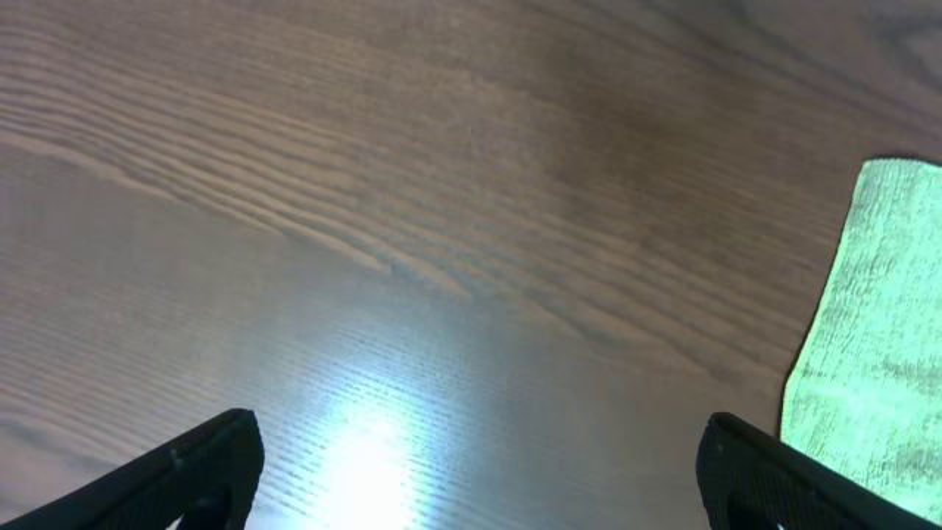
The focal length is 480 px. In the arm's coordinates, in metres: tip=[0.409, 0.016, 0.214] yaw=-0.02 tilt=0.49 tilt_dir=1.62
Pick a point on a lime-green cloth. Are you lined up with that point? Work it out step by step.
Lime-green cloth: pixel (861, 411)
Where the gripper would land: (484, 328)
Offset right in the picture ≈ 0.245 m
Offset up in the picture ≈ -0.050 m
Picture right, in the arm's axes = (cos(yaw), sin(yaw)) = (cos(-0.02), sin(-0.02)) = (1.000, -0.020)
Picture up, in the arm's axes = (-sin(yaw), cos(yaw)) = (0.020, 1.000)
Move = offset right × picture right + offset up × picture up = 0.245 × (1.000, -0.020) + (-0.050) × (0.020, 1.000) = (0.244, -0.055) m
Goal = tip + move = (0.409, 0.016) + (0.244, -0.055) = (0.653, -0.039) m
Distance to move = √(0.244² + (-0.055)²) = 0.250 m
Lined up (within 0.02 m)? 0.250 ≥ 0.02, so no
